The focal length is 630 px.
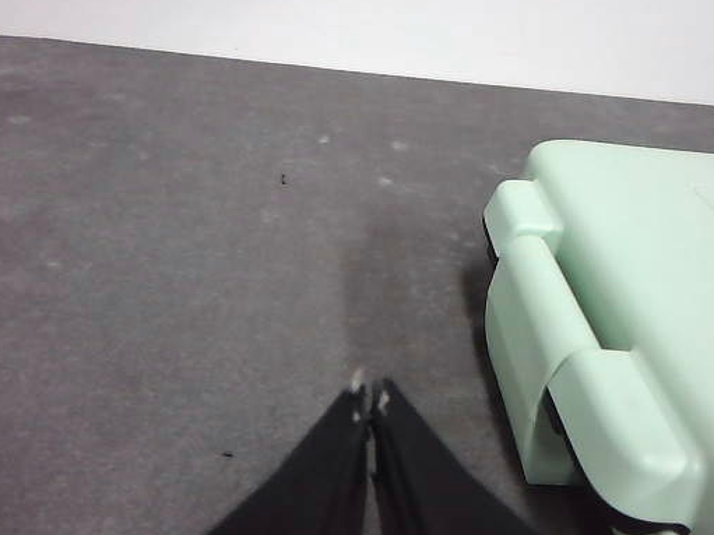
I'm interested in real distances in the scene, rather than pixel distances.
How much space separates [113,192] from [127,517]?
242 mm

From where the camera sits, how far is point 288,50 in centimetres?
67.0

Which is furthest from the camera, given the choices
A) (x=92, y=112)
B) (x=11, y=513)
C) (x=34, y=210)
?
(x=92, y=112)

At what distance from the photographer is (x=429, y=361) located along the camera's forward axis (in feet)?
1.03

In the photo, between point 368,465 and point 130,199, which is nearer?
point 368,465

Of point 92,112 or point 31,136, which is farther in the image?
point 92,112

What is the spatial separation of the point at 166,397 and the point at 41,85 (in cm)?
39.7

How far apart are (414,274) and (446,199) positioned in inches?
4.09

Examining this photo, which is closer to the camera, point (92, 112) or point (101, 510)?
point (101, 510)

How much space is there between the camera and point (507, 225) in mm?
282

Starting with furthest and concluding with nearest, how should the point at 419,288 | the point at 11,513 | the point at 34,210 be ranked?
the point at 34,210 > the point at 419,288 > the point at 11,513

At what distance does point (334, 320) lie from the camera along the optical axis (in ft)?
1.08

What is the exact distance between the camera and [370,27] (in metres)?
0.66

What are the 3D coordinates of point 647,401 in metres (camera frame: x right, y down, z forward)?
(0.086, 0.040, 0.188)

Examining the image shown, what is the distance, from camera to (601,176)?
0.993ft

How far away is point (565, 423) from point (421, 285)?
0.551 feet

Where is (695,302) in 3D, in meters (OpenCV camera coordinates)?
(0.118, 0.012, 0.221)

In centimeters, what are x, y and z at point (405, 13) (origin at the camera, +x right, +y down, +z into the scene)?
(5.1, -26.5, 65.5)

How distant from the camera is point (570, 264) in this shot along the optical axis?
0.26 metres

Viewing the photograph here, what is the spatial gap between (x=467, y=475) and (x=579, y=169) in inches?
9.89

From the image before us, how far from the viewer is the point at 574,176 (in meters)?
0.30

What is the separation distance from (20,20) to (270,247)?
451 millimetres

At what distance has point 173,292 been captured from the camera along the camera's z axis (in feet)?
1.10
